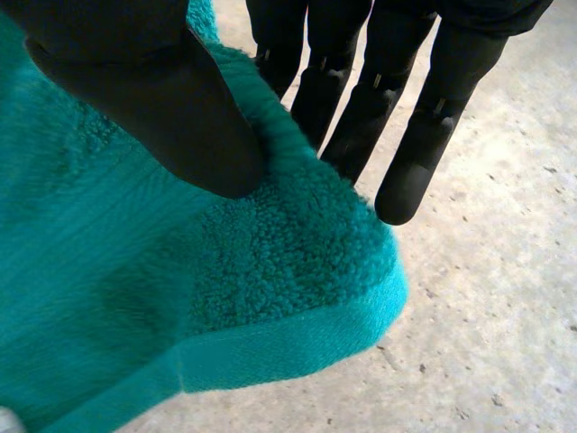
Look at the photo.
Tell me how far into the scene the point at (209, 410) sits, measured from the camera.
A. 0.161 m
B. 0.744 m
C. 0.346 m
C. 0.346 m
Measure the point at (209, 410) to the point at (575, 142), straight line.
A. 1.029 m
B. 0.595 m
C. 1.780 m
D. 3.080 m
B. 0.595 m
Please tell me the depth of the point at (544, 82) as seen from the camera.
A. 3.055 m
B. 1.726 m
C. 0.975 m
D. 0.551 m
D. 0.551 m
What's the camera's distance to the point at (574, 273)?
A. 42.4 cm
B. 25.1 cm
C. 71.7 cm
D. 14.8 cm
A. 42.4 cm
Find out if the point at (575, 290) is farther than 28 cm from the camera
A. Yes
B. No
A. Yes
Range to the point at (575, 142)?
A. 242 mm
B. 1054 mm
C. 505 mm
C. 505 mm
